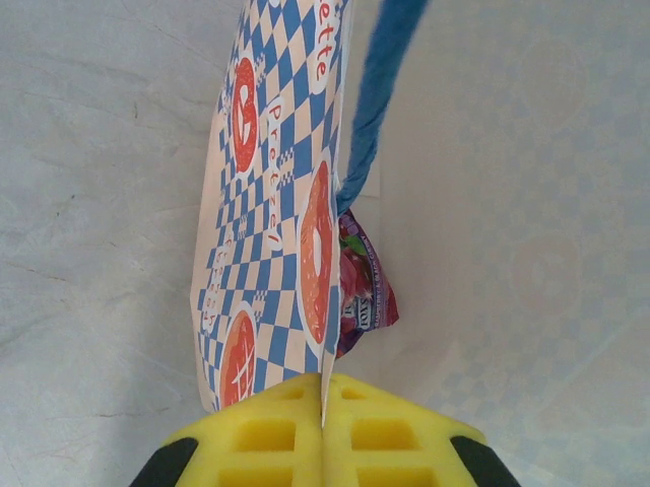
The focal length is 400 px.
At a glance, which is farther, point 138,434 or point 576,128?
point 138,434

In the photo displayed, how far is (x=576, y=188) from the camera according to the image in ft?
0.743

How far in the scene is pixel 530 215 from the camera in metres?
0.252

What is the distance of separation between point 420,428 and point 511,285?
226 mm

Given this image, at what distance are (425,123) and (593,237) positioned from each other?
0.178 m

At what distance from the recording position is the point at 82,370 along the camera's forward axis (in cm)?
28.1

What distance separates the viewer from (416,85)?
36.5 cm

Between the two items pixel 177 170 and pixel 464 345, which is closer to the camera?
pixel 464 345

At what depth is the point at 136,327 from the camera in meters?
0.298

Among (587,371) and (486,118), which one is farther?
(486,118)

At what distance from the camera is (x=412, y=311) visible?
355 millimetres

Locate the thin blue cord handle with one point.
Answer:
(376, 100)

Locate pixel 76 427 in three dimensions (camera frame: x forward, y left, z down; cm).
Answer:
(27.5, 16.9, 12.8)

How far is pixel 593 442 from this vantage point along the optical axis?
8.33 inches

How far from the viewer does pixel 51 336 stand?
10.93 inches

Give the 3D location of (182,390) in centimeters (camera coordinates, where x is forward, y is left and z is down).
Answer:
(30.3, 10.5, 11.1)

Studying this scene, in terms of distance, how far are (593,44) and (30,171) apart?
0.372 m

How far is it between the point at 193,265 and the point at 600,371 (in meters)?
0.276
